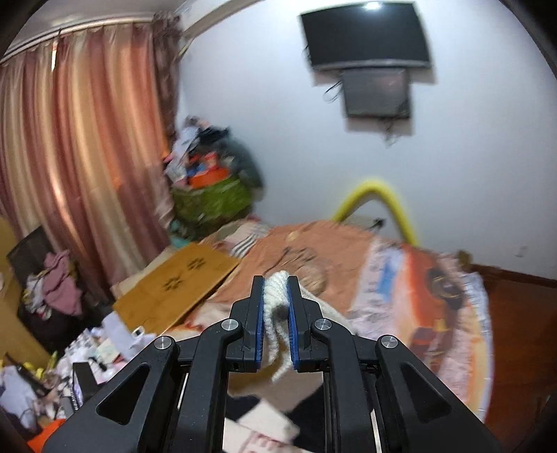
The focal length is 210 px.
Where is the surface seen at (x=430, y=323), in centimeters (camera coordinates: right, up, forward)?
(38.0, -22.0, 37.9)

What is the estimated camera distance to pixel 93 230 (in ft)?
3.84

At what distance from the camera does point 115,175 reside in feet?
4.27

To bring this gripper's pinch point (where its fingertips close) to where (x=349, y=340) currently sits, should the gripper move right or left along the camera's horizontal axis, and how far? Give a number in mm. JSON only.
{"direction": "right", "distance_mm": 26}

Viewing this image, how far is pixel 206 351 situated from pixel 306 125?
1.48 metres

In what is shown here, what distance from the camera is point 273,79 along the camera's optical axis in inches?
49.39

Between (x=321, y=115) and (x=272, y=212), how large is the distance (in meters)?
0.90

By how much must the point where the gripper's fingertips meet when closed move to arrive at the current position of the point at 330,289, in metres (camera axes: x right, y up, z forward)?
(0.157, -0.119, 0.426)

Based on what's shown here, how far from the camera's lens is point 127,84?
1.19m

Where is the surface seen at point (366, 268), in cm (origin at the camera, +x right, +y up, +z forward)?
(28.2, -11.0, 59.1)

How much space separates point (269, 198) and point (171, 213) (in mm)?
878

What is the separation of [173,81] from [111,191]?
116.8cm

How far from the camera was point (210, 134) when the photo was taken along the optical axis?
147.9cm

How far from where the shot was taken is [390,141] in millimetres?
1065

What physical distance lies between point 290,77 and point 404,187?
1.04 meters

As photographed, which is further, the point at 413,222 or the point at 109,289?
the point at 109,289

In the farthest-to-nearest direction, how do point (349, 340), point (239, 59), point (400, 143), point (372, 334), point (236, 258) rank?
point (239, 59), point (400, 143), point (236, 258), point (372, 334), point (349, 340)

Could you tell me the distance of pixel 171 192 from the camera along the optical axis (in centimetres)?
176.1

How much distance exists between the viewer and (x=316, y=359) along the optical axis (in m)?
0.06

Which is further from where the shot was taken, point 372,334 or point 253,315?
point 372,334

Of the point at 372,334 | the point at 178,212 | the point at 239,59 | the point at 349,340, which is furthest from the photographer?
the point at 178,212

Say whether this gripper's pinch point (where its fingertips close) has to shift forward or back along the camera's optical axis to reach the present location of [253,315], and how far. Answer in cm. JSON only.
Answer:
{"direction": "back", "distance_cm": 4.5}

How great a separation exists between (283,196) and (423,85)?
1314mm

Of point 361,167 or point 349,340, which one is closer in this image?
point 349,340

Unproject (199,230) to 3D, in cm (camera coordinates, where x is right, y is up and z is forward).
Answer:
(-65.2, 1.0, 187.9)

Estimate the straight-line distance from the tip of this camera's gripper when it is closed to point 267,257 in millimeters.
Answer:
614

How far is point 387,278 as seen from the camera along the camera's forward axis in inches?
21.49
